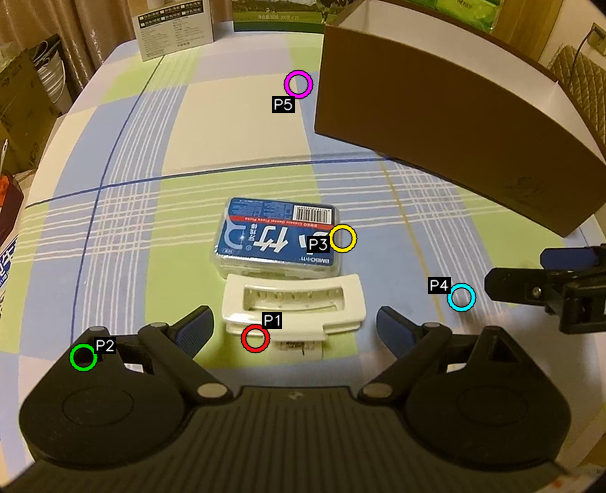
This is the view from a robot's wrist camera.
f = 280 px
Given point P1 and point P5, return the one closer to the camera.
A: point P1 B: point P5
A: point P1
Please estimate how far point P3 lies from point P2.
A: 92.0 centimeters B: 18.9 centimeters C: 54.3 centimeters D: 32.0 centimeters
B: 18.9 centimeters
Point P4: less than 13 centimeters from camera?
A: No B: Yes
A: No
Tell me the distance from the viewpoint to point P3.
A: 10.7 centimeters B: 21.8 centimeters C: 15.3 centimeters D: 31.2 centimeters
B: 21.8 centimeters
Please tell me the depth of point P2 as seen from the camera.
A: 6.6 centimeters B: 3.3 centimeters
A: 6.6 centimeters
